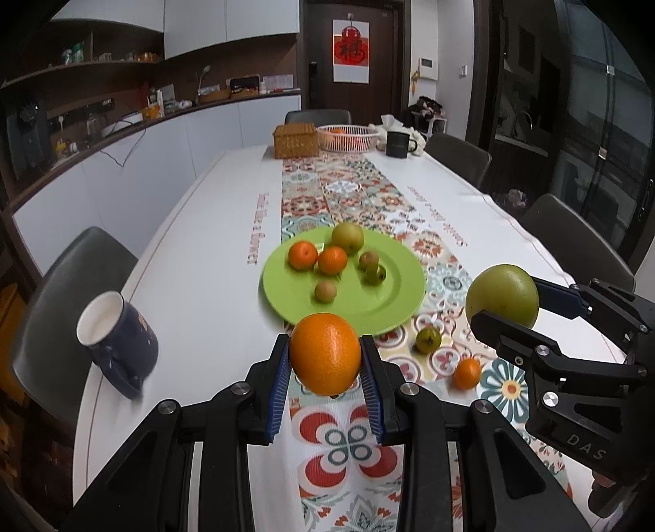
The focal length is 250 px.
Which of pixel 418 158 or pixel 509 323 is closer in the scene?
pixel 509 323

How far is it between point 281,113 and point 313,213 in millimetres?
1539

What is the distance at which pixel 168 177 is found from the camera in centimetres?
126.6

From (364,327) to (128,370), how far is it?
276mm

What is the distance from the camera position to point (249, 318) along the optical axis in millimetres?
306

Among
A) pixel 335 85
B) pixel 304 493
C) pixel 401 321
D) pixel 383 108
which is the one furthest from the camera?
pixel 383 108

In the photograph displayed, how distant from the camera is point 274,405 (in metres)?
0.076

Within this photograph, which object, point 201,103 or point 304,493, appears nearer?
point 304,493

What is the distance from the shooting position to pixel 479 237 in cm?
44.2

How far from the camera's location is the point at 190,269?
1.243 ft

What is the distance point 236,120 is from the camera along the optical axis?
1522mm

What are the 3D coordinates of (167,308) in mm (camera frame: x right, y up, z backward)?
(-231, -44, -316)

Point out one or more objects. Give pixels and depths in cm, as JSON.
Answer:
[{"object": "dark blue mug", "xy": [119, 340], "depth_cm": 18.9}, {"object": "green plate", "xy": [393, 303], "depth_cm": 30.4}, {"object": "patterned runner", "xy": [328, 197], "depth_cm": 55.8}, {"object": "long table", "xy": [197, 262], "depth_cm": 39.2}, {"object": "wicker box", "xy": [296, 141], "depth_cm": 77.6}]

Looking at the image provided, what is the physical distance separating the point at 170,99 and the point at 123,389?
7.700ft

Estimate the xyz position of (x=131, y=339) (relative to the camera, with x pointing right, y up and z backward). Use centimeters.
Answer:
(-20.7, -6.6, -20.6)

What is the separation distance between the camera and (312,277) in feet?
1.151

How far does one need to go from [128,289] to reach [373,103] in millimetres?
2452

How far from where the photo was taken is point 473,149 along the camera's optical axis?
69.1cm
